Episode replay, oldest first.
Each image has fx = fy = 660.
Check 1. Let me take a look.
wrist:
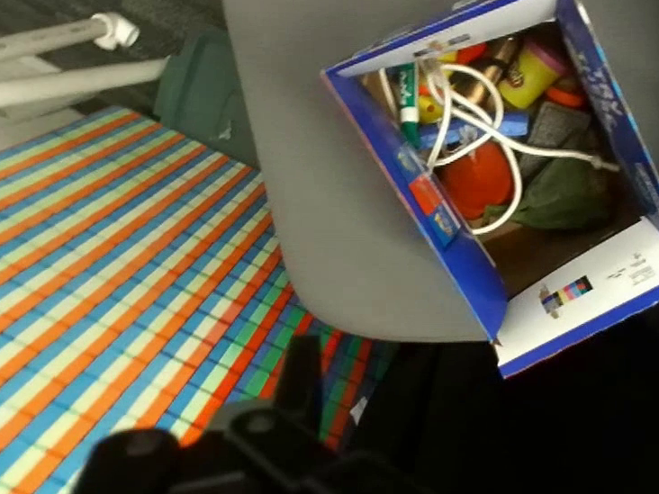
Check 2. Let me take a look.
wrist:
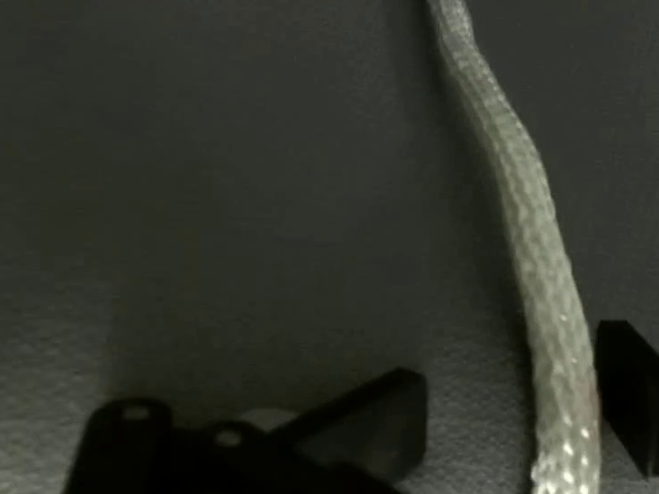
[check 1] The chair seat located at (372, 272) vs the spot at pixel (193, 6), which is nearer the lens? The chair seat located at (372, 272).
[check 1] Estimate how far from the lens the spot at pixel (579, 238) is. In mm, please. 588 millimetres.
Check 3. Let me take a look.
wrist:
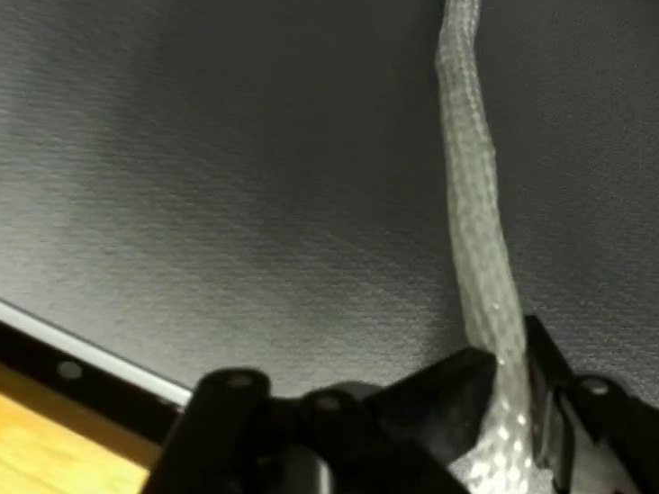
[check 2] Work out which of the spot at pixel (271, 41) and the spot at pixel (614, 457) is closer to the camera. The spot at pixel (614, 457).
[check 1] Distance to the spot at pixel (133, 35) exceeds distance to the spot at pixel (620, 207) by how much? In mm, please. 644 millimetres.
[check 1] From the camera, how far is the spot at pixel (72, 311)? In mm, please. 670 millimetres.
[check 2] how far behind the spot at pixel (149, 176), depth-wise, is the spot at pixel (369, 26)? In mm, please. 34 millimetres.
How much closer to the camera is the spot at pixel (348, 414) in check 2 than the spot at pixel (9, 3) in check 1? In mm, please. 1189 millimetres.
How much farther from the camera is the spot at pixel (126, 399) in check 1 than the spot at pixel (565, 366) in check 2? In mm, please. 463 millimetres.
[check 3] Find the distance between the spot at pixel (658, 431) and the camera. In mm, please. 102 millimetres.
